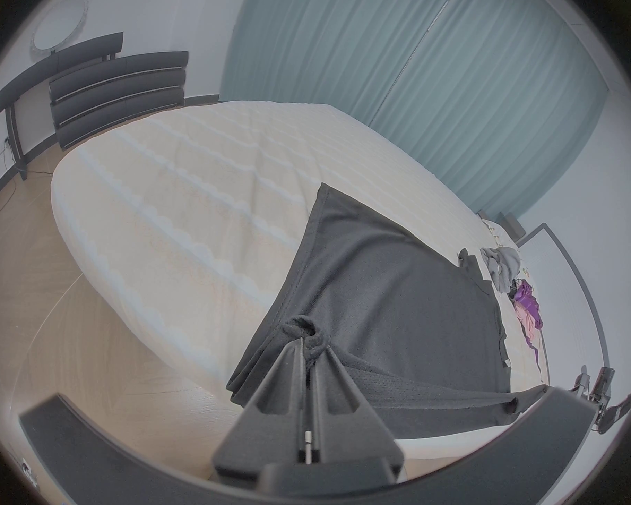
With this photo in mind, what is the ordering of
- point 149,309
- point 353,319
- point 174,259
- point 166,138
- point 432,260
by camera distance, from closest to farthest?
point 149,309
point 174,259
point 353,319
point 166,138
point 432,260

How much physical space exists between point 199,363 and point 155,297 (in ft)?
0.229

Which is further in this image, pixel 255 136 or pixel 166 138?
pixel 255 136

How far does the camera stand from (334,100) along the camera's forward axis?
125.1 centimetres

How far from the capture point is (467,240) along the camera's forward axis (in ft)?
1.890

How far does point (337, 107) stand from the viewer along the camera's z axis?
128.1 centimetres

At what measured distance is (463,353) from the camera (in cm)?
22.8

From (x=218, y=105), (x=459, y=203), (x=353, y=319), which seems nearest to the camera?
(x=353, y=319)

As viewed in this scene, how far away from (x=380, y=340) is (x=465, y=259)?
40.7 centimetres

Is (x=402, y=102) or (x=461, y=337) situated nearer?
(x=461, y=337)

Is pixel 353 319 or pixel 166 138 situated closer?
pixel 353 319

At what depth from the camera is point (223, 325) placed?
13.7cm

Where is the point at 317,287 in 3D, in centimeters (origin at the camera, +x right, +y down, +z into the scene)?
(0.2, 3.7, 18.9)

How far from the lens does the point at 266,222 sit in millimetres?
217

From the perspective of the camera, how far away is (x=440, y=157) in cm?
124.4

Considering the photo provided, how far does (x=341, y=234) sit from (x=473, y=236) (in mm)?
799

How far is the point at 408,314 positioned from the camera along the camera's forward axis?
8.59 inches

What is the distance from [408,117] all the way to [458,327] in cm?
157.4

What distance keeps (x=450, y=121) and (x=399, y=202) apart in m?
1.377

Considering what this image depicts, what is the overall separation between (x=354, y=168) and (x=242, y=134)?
27.9cm

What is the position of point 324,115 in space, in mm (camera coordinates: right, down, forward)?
(47, -663, 745)

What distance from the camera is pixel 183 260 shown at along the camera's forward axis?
14.8cm

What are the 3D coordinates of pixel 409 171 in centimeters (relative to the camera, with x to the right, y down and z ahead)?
(43.7, -37.0, 73.5)
